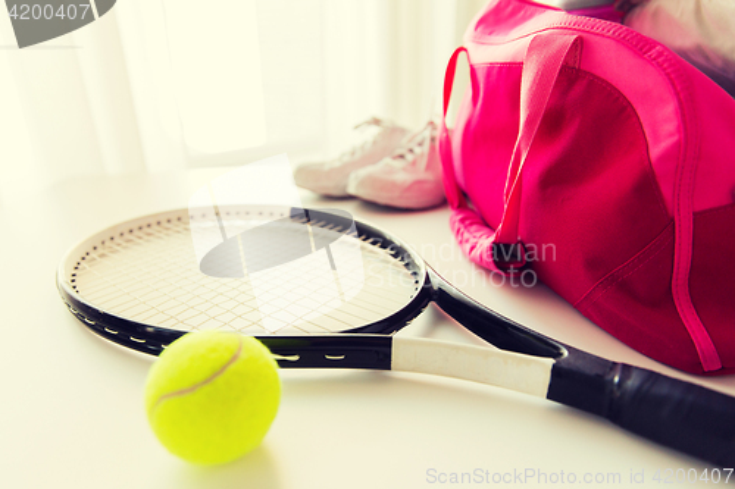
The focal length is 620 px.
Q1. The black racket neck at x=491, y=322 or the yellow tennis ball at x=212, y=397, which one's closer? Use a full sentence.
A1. For the yellow tennis ball at x=212, y=397 versus the black racket neck at x=491, y=322, closer to the camera is the yellow tennis ball.

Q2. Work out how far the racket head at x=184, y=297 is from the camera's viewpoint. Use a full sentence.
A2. Along the camera's viewing axis, the racket head at x=184, y=297 is 465mm out.

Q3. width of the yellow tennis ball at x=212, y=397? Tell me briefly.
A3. Edge to edge, the yellow tennis ball at x=212, y=397 spans 67mm.

